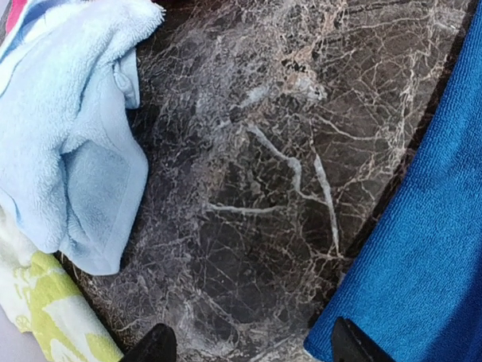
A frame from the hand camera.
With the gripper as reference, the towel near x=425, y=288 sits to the right.
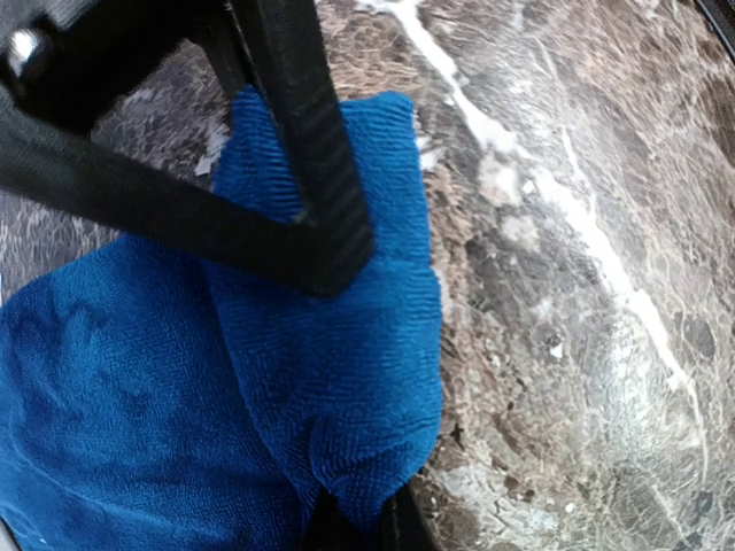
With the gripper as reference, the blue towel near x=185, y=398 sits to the left.
